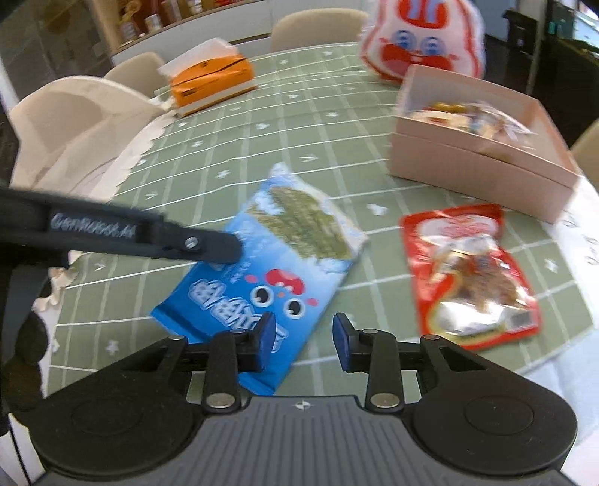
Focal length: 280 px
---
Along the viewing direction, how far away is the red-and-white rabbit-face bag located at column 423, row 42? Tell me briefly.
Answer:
Around 31.3 cm.
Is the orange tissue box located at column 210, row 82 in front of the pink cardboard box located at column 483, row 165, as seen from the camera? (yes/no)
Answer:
No
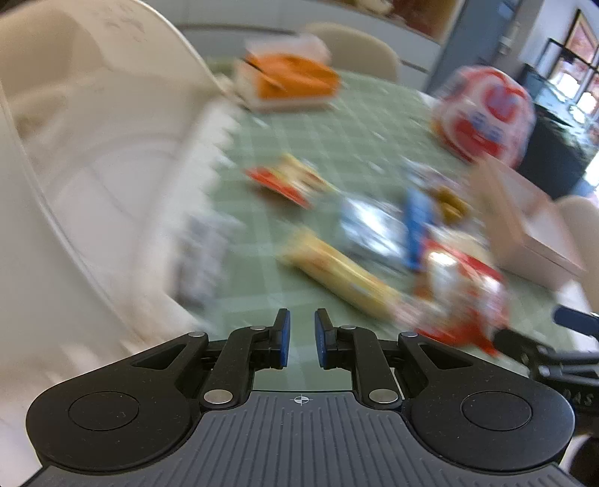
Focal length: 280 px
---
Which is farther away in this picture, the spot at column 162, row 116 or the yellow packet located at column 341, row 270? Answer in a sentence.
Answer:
The spot at column 162, row 116, it's more distant.
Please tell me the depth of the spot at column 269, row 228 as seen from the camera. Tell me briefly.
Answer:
Somewhere near 25.7 cm.
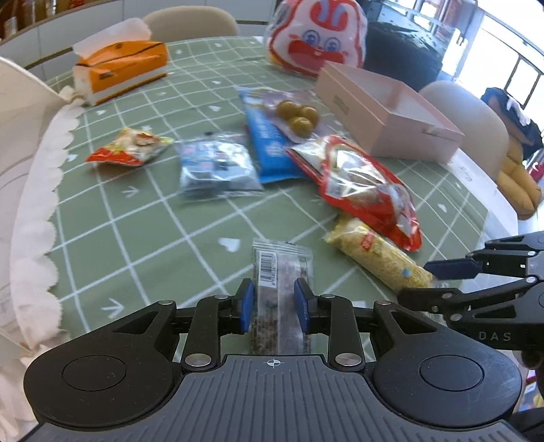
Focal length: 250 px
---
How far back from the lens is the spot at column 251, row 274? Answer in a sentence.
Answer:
It's about 17.8 cm away.
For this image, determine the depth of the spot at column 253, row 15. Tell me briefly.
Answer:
Estimated at 107.3 cm.
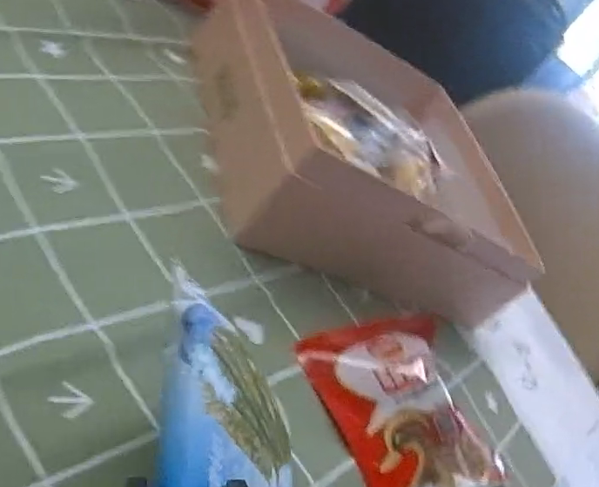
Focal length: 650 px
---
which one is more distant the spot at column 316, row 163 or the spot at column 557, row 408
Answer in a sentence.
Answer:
I think the spot at column 557, row 408.
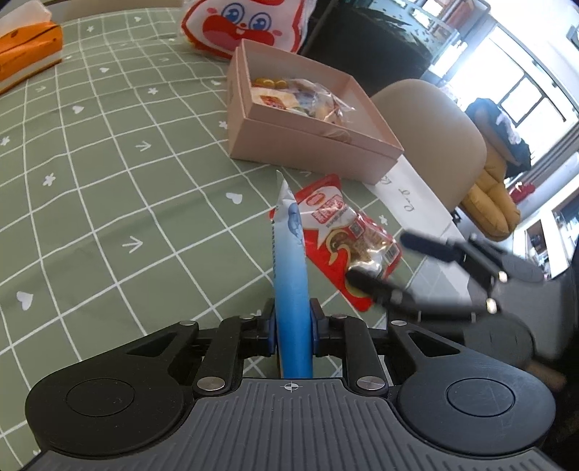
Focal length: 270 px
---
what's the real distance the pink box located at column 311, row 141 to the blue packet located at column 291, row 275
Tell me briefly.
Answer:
Straight line: 18.1 cm.
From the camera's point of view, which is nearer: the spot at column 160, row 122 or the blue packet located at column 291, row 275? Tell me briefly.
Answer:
Going with the blue packet located at column 291, row 275.
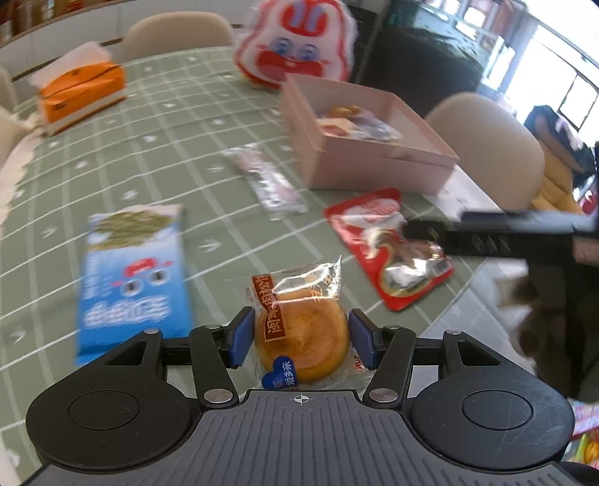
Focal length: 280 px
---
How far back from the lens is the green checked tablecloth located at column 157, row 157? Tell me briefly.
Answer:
Close to 28.7 cm.
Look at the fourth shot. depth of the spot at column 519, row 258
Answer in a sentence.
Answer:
The camera is 37.9 cm from the spot at column 519, row 258.
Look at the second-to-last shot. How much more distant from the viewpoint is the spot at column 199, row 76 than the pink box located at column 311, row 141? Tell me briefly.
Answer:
6.1 cm.
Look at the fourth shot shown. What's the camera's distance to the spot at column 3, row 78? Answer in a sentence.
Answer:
The camera is 29.4 cm from the spot at column 3, row 78.
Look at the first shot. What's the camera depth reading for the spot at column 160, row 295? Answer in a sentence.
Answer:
The camera is 21.9 cm from the spot at column 160, row 295.
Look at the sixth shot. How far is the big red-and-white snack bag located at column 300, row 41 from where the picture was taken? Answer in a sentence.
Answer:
That's 38.5 cm.
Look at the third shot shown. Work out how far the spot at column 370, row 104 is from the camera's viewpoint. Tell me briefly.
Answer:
28.8 cm or so.
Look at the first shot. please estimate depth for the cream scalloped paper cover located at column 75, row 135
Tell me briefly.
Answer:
Somewhere near 40.3 cm.
